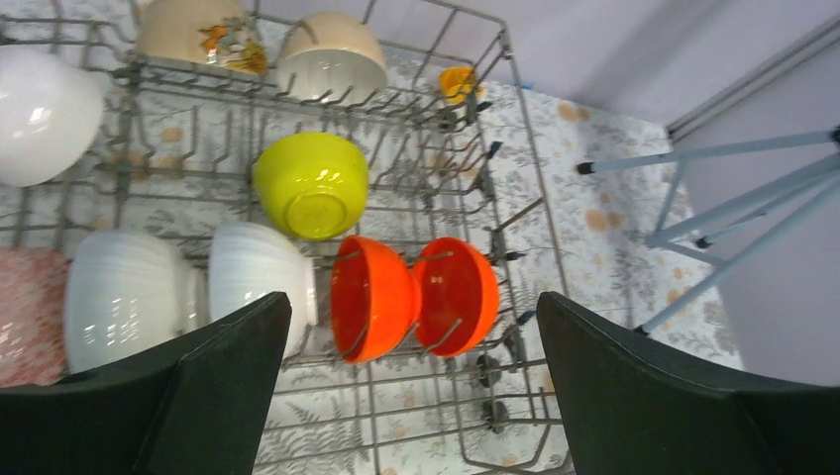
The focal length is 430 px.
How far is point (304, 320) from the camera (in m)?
0.314
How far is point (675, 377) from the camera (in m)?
0.073
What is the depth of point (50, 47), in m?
0.436
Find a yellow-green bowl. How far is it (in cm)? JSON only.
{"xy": [310, 168], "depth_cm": 36.7}
